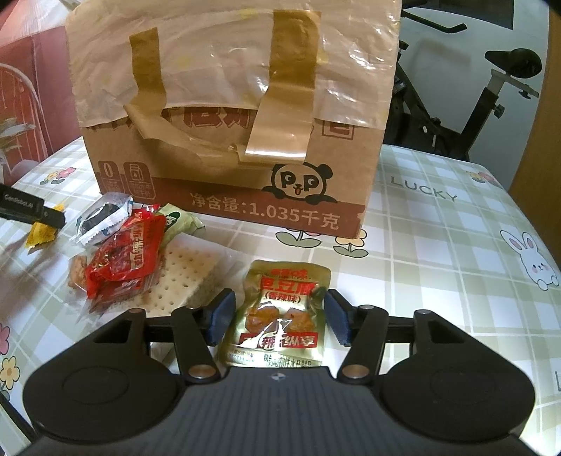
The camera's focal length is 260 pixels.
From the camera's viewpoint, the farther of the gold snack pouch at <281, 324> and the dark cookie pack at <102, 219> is the dark cookie pack.
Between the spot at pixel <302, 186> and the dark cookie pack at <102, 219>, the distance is 16.9 centimetres.
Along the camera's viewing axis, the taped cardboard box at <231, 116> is 16.2 centimetres out.
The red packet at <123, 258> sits 15.8 centimetres from the camera.
